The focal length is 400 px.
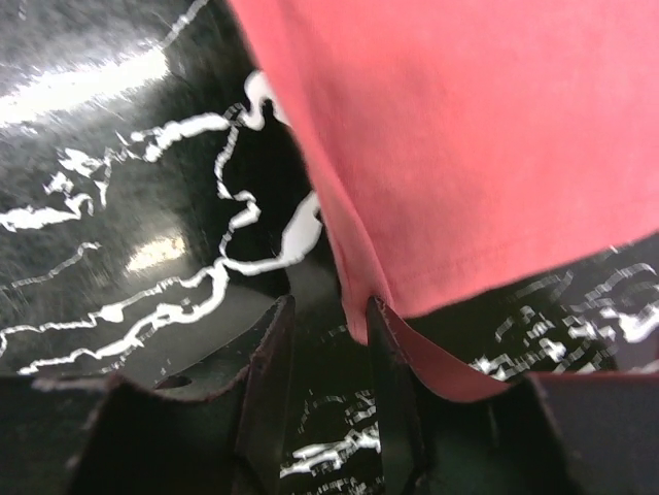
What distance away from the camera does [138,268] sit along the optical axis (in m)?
0.13

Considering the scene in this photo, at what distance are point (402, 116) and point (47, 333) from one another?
0.457 ft

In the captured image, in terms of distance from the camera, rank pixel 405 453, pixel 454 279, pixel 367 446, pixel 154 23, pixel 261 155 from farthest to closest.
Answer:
pixel 367 446, pixel 454 279, pixel 261 155, pixel 154 23, pixel 405 453

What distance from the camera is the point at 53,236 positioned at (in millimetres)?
121

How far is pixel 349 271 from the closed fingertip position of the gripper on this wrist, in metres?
0.01

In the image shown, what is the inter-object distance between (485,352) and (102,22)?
20.3cm

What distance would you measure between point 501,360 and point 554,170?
0.347 ft

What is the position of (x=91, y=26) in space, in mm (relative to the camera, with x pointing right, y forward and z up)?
(-59, 98, 55)

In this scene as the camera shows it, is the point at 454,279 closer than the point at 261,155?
No

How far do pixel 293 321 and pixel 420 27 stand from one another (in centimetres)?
10.6

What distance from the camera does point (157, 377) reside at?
158 millimetres

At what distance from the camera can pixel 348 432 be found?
210 millimetres

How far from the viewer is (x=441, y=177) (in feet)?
0.47

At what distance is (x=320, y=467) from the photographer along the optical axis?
0.22 metres

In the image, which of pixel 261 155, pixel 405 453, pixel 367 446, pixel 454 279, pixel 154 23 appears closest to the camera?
pixel 405 453

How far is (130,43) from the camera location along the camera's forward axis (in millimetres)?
101

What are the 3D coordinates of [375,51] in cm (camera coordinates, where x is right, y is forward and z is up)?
(1.2, 11.7, 5.8)

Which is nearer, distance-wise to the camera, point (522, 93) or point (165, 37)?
point (165, 37)

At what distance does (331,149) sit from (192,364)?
0.10 metres

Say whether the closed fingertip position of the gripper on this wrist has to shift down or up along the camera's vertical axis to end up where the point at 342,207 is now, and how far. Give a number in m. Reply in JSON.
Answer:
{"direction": "up", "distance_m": 0.034}

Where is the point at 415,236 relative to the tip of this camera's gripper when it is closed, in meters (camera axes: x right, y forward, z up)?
(0.033, 0.005, 0.025)

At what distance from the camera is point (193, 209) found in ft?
0.42

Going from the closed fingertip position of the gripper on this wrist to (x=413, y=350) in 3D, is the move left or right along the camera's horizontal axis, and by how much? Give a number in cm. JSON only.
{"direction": "right", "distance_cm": 2.0}

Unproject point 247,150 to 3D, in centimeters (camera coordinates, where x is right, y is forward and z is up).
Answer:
(-2.6, 12.3, 3.1)

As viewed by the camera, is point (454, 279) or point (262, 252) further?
point (454, 279)

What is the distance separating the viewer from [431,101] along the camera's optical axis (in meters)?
0.13

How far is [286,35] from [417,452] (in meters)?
0.10
